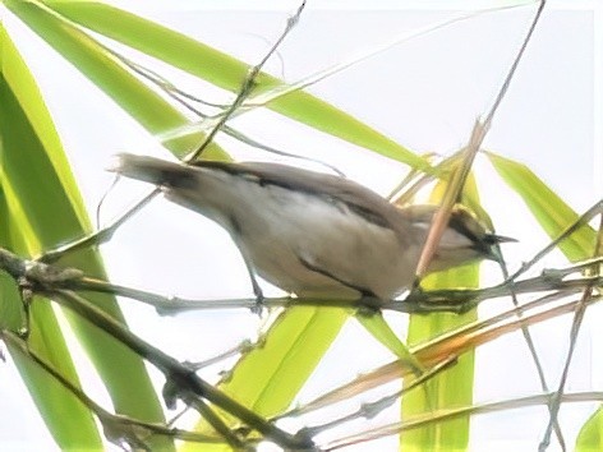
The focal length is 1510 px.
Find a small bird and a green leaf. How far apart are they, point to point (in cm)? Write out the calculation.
Small bird: at (313, 227), depth ≈ 38.7 cm
Green leaf: at (546, 207), depth ≈ 41.1 cm
Gap in the image plane ≈ 6.4 cm
Depth gap = 41.1 - 38.7 = 2.4 cm
Straight-line distance = √(gap in the image plane² + depth gap²) = √(6.4² + 2.4²) = 6.8 cm
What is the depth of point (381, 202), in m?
0.402
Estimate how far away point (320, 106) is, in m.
0.412
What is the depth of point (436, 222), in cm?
38.7
